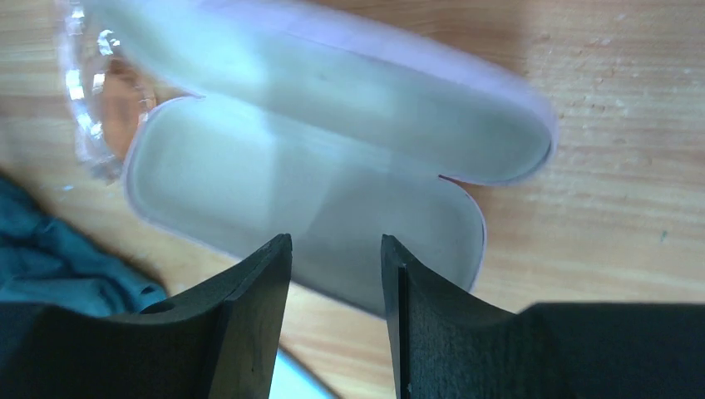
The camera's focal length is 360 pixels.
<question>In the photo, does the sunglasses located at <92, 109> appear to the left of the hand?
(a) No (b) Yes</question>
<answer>b</answer>
